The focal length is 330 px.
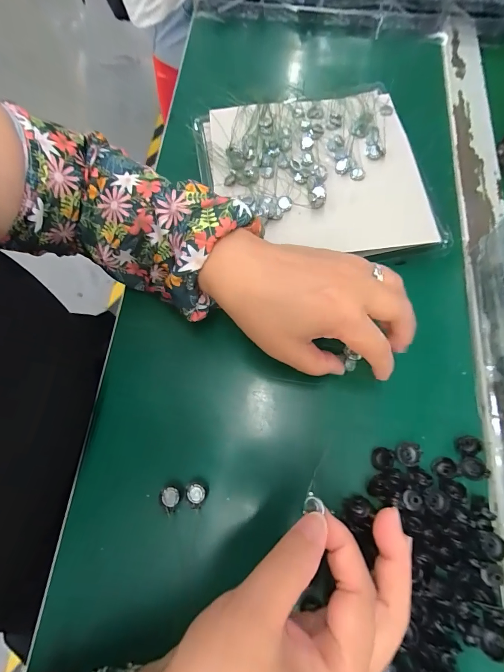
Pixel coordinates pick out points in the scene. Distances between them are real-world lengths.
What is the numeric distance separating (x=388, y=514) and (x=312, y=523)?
0.161ft

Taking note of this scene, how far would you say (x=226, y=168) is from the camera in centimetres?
32.9

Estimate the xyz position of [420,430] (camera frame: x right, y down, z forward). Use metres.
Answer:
(0.127, 0.072, 0.250)

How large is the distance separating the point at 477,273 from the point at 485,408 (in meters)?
0.117

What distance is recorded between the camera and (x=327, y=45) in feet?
1.386

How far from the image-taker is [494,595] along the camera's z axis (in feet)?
0.694

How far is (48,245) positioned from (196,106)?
0.727 ft

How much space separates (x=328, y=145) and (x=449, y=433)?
0.275 m

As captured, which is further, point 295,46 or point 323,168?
point 295,46

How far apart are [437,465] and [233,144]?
1.080 ft

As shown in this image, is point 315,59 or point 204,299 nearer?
point 204,299

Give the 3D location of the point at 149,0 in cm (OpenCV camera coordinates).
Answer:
(-24.1, -78.4, 77.4)

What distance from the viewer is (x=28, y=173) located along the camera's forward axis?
213mm

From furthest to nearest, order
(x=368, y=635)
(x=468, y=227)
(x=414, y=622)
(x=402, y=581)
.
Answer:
(x=468, y=227)
(x=414, y=622)
(x=402, y=581)
(x=368, y=635)

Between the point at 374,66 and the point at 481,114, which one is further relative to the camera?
the point at 374,66

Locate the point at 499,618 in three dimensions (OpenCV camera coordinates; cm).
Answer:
(15.1, 17.3, 20.3)

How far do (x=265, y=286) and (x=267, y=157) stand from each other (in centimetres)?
18.9

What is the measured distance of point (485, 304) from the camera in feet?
0.912

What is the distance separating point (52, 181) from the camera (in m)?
0.226

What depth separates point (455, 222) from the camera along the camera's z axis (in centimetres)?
30.5

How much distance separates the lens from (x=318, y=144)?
318 millimetres

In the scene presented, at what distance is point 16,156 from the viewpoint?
0.207 meters

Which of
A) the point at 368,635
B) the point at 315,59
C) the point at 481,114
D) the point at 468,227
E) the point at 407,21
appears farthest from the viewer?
the point at 315,59
